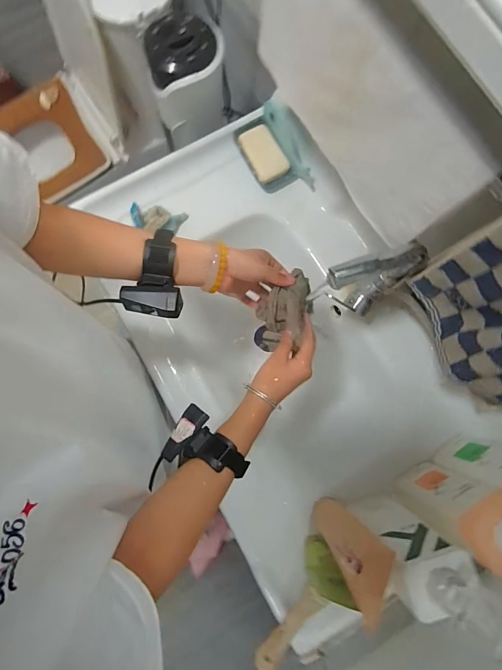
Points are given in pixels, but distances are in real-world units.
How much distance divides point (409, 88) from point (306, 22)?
165 millimetres

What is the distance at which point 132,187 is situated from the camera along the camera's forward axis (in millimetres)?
630

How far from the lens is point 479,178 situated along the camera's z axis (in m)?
0.313

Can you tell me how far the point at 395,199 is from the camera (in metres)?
0.420

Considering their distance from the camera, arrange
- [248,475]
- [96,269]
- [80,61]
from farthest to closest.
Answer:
[80,61], [248,475], [96,269]

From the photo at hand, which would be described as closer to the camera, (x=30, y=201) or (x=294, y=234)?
(x=30, y=201)

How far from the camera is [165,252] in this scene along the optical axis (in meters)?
0.407

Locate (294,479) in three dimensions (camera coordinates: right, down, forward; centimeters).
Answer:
(7.3, 24.7, 62.3)

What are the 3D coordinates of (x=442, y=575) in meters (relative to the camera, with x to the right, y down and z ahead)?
(0.190, 0.238, 0.370)

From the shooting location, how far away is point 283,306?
1.583ft

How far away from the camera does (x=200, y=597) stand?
0.838m

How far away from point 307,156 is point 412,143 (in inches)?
12.67

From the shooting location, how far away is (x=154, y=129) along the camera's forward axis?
1154 millimetres

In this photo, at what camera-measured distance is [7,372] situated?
9.47 inches

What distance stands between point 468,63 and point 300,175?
0.431 meters

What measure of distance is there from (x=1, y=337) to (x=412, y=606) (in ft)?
1.514

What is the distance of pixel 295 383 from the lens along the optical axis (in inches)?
17.98

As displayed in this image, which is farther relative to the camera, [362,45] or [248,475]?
[248,475]

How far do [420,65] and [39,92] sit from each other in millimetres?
1219

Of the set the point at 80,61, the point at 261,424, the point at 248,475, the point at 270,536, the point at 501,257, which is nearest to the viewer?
the point at 501,257

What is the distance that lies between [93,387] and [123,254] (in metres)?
0.154

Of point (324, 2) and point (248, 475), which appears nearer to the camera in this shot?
point (324, 2)

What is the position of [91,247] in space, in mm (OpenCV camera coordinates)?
(-179, -98, 386)
